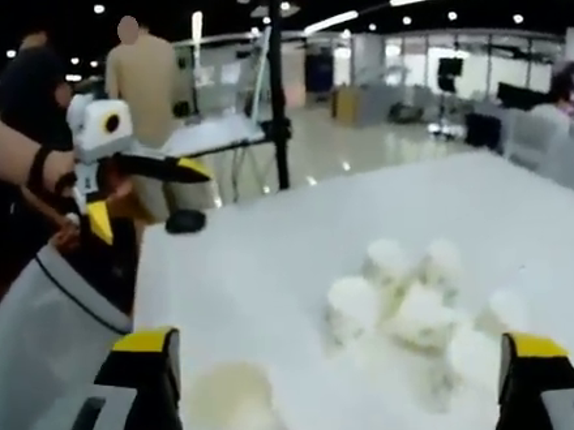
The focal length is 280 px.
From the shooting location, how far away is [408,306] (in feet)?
0.830

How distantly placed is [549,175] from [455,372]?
99.1cm

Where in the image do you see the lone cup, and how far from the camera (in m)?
[235, 401], 0.171 m

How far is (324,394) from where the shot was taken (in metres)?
0.238

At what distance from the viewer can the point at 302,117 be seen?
547.5 cm

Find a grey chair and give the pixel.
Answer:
(43, 339)

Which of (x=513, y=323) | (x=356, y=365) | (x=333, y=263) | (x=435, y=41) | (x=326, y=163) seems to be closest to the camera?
(x=513, y=323)

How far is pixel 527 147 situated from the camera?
1.428m

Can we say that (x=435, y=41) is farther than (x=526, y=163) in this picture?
Yes

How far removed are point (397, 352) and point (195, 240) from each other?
1.361 feet

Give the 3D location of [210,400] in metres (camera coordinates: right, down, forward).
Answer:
(-0.066, 0.141, 0.174)

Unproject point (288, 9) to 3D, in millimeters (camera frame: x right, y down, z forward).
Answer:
(-164, -3910, 4239)

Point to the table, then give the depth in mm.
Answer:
[558,222], 420 mm

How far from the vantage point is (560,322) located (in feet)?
0.715

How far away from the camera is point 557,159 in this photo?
61.7 cm

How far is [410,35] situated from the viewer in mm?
4209

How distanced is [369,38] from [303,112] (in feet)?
6.811

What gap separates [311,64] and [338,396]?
18.806ft

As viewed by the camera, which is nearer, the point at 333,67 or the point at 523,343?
the point at 523,343

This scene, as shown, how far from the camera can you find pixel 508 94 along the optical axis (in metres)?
3.280
